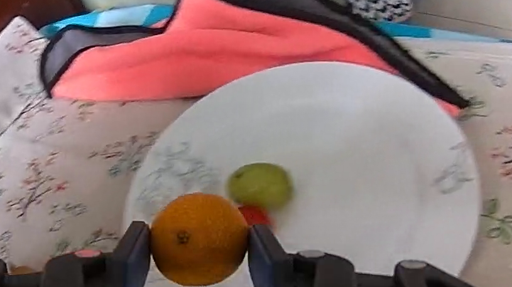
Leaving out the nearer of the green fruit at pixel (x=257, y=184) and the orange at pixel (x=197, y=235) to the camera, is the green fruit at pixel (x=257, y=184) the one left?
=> Yes.
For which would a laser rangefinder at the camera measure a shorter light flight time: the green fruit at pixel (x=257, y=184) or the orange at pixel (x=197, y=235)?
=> The orange.
